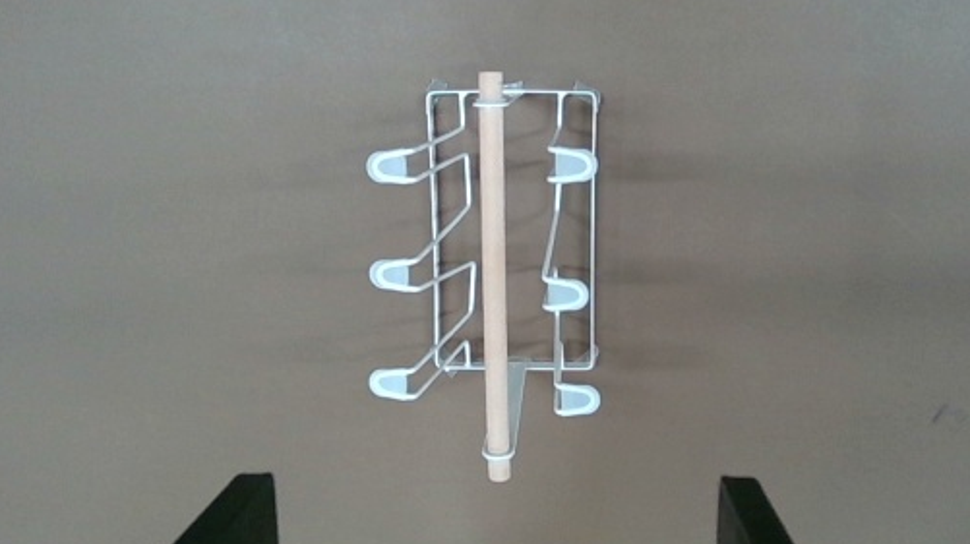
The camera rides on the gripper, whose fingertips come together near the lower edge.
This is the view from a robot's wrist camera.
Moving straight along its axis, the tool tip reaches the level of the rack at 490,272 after 11 inches.
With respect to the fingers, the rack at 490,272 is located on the left.
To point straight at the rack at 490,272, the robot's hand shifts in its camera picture up.
